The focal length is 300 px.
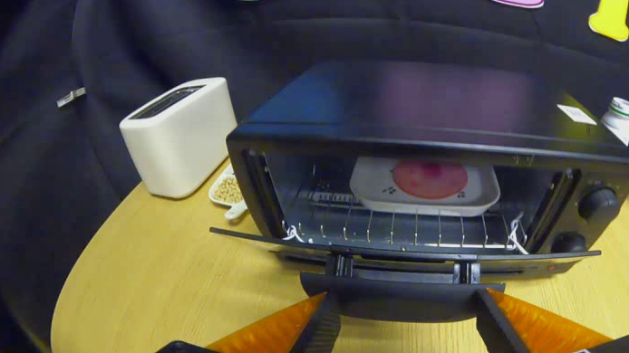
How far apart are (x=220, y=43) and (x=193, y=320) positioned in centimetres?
66.6

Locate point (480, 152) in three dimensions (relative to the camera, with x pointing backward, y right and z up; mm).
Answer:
(-162, 101, 18)

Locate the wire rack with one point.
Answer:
[403,224]

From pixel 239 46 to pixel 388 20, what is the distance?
0.357 metres

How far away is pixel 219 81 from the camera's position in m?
0.502

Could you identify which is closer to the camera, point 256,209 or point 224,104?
point 256,209

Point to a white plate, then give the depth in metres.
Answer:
[373, 189], 0.291 metres

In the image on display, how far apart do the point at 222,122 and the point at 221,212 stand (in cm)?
21.0

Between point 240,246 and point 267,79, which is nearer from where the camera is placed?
point 240,246

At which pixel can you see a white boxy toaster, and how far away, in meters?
[180,133], 0.450 meters

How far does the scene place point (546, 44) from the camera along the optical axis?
1.584 ft

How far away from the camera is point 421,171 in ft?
0.999

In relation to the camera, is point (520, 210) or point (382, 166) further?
point (382, 166)

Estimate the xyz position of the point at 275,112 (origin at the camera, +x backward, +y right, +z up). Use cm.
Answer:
(-24.0, -3.5, 5.9)

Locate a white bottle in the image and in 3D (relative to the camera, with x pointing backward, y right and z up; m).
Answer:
(620, 117), at (-0.239, 0.411, 0.102)

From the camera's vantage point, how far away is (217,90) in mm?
500

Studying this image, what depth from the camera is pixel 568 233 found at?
18.0cm

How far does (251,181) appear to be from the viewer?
0.769 feet

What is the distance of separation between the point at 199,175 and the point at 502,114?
458 mm

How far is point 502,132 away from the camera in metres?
0.173

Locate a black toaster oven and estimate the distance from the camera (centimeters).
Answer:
(440,129), 18.5 centimeters

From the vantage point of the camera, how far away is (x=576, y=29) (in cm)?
42.6
